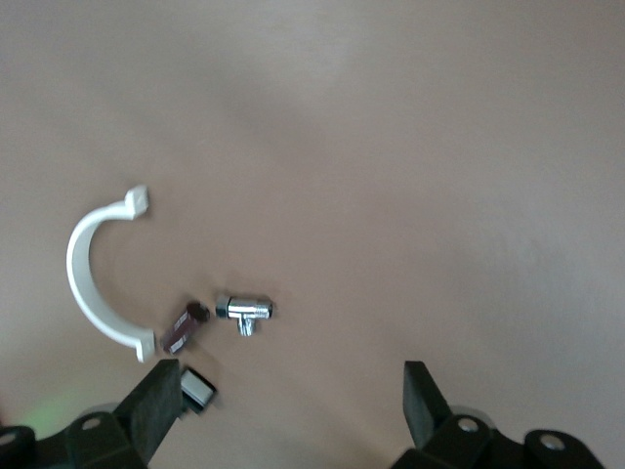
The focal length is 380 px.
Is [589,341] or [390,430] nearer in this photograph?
[589,341]

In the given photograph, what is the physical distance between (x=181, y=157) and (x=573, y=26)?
356 millimetres

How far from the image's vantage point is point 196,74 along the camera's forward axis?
35.4 centimetres

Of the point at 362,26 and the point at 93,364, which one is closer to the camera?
the point at 362,26

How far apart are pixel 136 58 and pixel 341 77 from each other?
0.655 ft

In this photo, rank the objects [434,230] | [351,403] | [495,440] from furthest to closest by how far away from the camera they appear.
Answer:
[351,403]
[434,230]
[495,440]

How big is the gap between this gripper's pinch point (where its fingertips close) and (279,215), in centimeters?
23.1

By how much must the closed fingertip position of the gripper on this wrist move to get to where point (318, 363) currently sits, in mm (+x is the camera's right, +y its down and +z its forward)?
(14, 76, 254)

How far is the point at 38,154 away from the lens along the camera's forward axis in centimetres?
41.1

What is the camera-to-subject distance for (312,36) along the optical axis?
0.326 meters

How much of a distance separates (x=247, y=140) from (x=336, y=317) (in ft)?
0.655

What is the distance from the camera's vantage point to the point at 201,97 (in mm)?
359

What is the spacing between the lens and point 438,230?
35.2 centimetres

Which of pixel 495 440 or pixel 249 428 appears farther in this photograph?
pixel 249 428

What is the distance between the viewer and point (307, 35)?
0.327 meters

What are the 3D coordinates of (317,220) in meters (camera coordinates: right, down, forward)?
(0.002, -0.018, 0.372)

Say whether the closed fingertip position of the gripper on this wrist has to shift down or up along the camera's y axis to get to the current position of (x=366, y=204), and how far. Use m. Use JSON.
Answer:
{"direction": "up", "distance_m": 0.094}

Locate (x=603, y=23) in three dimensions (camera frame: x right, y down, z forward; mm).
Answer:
(218, -163, 286)

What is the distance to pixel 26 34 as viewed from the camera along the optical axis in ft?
1.227

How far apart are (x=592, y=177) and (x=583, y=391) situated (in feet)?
0.694

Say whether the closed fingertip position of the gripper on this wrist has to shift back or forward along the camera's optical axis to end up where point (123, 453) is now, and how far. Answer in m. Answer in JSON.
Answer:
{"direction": "back", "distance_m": 0.079}

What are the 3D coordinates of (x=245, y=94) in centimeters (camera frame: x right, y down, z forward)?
(-6.5, -13.4, 35.0)

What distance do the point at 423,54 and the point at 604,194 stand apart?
19.4cm

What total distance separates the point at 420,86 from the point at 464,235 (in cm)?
13.9

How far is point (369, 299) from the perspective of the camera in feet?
1.262

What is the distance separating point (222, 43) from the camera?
1.120ft

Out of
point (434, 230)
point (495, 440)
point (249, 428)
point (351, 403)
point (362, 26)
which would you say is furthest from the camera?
point (249, 428)
